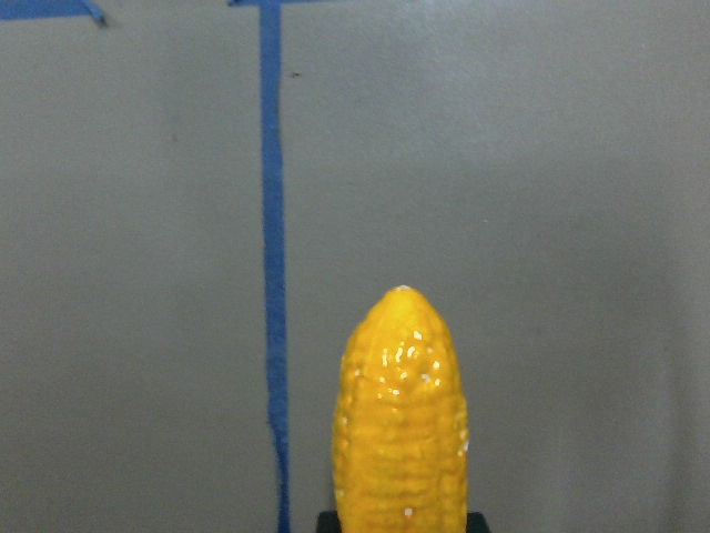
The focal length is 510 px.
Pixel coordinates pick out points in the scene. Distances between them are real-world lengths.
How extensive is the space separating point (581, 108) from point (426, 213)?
8.3cm

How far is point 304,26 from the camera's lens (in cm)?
23.6

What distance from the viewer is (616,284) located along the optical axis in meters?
0.23

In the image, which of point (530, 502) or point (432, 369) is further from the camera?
point (530, 502)

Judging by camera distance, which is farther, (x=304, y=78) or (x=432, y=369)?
(x=304, y=78)

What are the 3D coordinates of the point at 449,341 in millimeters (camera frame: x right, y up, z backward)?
(27, -22, -148)

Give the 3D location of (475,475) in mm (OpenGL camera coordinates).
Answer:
(54, -95, -232)

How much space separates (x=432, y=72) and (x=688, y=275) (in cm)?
14.5

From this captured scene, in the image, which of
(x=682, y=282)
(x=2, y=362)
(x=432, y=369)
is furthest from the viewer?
(x=2, y=362)

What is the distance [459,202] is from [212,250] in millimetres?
116

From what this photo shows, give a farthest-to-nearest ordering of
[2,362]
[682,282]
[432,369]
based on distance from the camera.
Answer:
[2,362], [682,282], [432,369]

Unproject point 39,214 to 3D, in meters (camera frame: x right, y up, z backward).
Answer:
(-0.151, 0.024, -0.245)

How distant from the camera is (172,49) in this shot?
0.24 meters

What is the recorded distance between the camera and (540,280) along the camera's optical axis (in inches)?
9.06

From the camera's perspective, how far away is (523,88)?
0.755 ft

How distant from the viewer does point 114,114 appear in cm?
24.2

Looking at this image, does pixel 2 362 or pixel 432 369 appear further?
pixel 2 362

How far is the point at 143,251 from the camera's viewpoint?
0.792ft

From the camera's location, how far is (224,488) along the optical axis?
0.784 ft

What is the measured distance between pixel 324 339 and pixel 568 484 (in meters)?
0.13

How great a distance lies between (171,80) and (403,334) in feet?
0.58

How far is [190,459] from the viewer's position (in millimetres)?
240

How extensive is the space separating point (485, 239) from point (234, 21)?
15.3 cm
